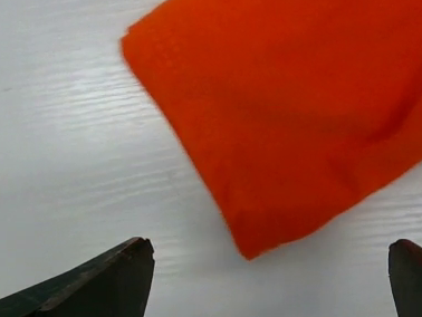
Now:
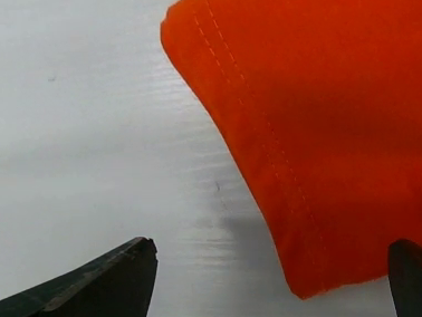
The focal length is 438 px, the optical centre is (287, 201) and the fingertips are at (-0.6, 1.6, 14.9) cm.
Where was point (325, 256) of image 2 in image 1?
[265, 222]
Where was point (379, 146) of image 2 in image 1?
[302, 134]
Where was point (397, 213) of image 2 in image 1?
[319, 184]
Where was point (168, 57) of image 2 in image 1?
[129, 67]
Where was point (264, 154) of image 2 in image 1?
[211, 143]
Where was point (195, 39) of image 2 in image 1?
[154, 53]
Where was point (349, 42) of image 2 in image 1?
[278, 57]
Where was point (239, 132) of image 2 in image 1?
[190, 126]
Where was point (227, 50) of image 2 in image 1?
[181, 61]
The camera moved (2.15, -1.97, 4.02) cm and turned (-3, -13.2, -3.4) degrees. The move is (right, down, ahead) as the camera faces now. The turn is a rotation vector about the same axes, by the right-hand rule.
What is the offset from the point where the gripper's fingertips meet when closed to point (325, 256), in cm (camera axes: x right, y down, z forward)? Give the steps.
In image 1: (265, 222)
Lens distortion: small
Without the rotation = (265, 222) rotated by (3, 13.2, 3.4) degrees = (366, 201)
Shift in y = 201 − 256 = -55 px
Pixels from centre = 201 − 201 = 0 px
Depth = (focal length × move down − pixels from centre × move ahead) ÷ shift = (438 × (-1.97) − 0 × 4.02) ÷ (-55) = (-862.86 − 0) ÷ (-55) = -862.86 ÷ (-55) = 15.7 cm
Right of the camera = (x − centre x) × depth ÷ focal length = (325 − 287) × 15.7 ÷ 438 = 1.4 cm
Down from the camera = (y − centre y) × depth ÷ focal length = (256 − 201) × 15.7 ÷ 438 = 2.0 cm
From the fingertips = (right, down, depth) − fingertips = (1.4, 2.0, 15.7) − (-0.6, 1.6, 14.9) = (2.0, 0.4, 0.8) cm
Would the fingertips close on that exact spot? yes
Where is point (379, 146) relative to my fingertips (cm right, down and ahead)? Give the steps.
In image 1: (302, 134)
Lens distortion: small
Without the rotation = (302, 134) rotated by (3, 13.2, 3.4) degrees = (411, 111)
Shift in y = 111 − 146 = -35 px
Pixels from centre = 111 − 201 = -90 px
Depth = (focal length × move down − pixels from centre × move ahead) ÷ shift = (438 × (-1.97) − (-90) × 4.02) ÷ (-35) = (-862.86 − (-361.8)) ÷ (-35) = -501.06 ÷ (-35) = 14.3 cm
Right of the camera = (x − centre x) × depth ÷ focal length = (379 − 287) × 14.3 ÷ 438 = 3.0 cm
Down from the camera = (y − centre y) × depth ÷ focal length = (146 − 201) × 14.3 ÷ 438 = -1.8 cm
From the fingertips = (right, down, depth) − fingertips = (3.0, -1.8, 14.3) − (-0.6, 1.6, 14.9) = (3.6, -3.4, -0.6) cm
Would the fingertips close on that exact spot? no
